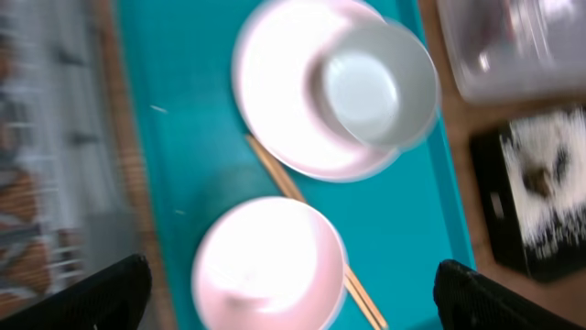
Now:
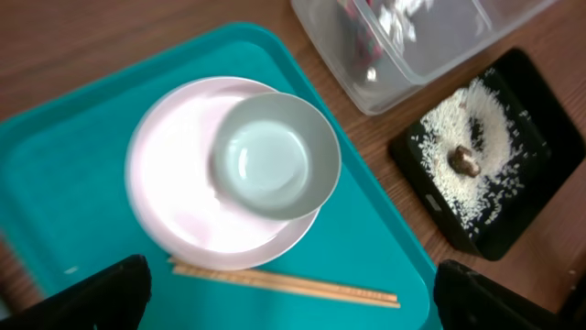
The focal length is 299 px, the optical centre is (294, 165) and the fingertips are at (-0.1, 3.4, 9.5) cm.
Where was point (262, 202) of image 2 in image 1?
[346, 126]
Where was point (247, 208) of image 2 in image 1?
[330, 127]
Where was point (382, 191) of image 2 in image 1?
[453, 173]
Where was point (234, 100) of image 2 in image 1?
[344, 24]
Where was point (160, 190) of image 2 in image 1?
[259, 76]
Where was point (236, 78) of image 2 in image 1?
[356, 3]
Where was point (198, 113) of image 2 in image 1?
[315, 21]
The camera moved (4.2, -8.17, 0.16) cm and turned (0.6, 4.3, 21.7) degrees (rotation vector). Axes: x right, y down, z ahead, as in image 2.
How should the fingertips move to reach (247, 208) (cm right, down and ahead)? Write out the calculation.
Match in image 1: (330, 127)
Lens distortion: small
With the camera's turn undone = (330, 127) rotated by (-0.6, -4.3, -21.7) degrees = (292, 124)
Disparity in y = 124 − 208 = -84 px
Pixels from centre = 124 − 165 = -41 px
Depth = (focal length × move down − pixels from centre × move ahead) ÷ disparity = (299 × (-8.17) − (-41) × 0.16) ÷ (-84) = (-2442.83 − (-6.56)) ÷ (-84) = -2436.27 ÷ (-84) = 29.0 cm
Right of the camera = (x − centre x) × depth ÷ focal length = (247 − 294) × 29.0 ÷ 299 = -4.6 cm
Down from the camera = (y − centre y) × depth ÷ focal length = (208 − 165) × 29.0 ÷ 299 = 4.2 cm
Offset = (right, down, depth) − fingertips = (-4.6, 4.2, 29.0) − (-0.1, 3.4, 9.5) = (-4.5, 0.8, 19.5) cm
Between the fingers? no
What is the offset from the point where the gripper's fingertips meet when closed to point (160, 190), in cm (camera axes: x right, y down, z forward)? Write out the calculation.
Match in image 1: (259, 76)
Lens distortion: small
With the camera's turn undone = (259, 76) rotated by (-0.6, -4.3, -21.7) degrees = (206, 102)
Disparity in y = 102 − 190 = -88 px
Pixels from centre = 102 − 165 = -63 px
Depth = (focal length × move down − pixels from centre × move ahead) ÷ disparity = (299 × (-8.17) − (-63) × 0.16) ÷ (-88) = (-2442.83 − (-10.08)) ÷ (-88) = -2432.75 ÷ (-88) = 27.6 cm
Right of the camera = (x − centre x) × depth ÷ focal length = (160 − 294) × 27.6 ÷ 299 = -12.4 cm
Down from the camera = (y − centre y) × depth ÷ focal length = (190 − 165) × 27.6 ÷ 299 = 2.3 cm
Offset = (right, down, depth) − fingertips = (-12.4, 2.3, 27.6) − (-0.1, 3.4, 9.5) = (-12.3, -1.1, 18.1) cm
Between the fingers? no
